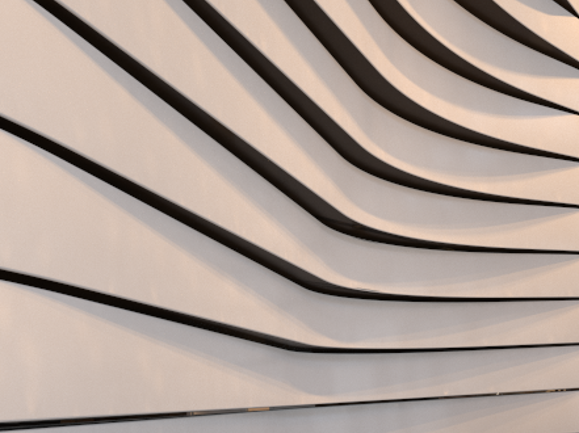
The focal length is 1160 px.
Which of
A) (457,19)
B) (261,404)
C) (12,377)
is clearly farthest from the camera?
(457,19)

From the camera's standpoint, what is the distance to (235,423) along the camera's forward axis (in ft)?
9.44

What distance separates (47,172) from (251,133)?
0.95 metres

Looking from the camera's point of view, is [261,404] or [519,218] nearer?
[261,404]

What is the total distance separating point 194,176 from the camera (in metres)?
2.16

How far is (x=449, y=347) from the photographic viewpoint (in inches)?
169

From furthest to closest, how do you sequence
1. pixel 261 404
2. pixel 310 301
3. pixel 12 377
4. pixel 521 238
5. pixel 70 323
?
pixel 521 238 → pixel 310 301 → pixel 261 404 → pixel 70 323 → pixel 12 377

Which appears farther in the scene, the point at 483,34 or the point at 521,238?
the point at 521,238

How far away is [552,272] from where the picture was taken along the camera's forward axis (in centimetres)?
457

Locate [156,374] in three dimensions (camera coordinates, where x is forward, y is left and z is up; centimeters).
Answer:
(200, 23, -27)

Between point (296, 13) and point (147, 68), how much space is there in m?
0.98

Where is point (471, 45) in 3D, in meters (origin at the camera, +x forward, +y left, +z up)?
(3.95, -0.60, 0.55)

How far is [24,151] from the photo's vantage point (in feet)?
4.80

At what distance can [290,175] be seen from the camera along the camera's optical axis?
2773 millimetres

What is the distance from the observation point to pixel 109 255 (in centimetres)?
173

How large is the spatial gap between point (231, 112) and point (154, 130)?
39 cm

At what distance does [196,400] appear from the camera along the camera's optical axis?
2265 mm

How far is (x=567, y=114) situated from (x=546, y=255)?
547 mm

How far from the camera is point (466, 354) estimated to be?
4.42 metres

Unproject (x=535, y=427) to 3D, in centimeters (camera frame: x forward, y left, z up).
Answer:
(451, -97, -83)

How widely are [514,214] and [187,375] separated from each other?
97.7 inches

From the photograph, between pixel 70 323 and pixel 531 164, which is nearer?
pixel 70 323

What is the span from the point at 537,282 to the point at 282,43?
2.23 meters
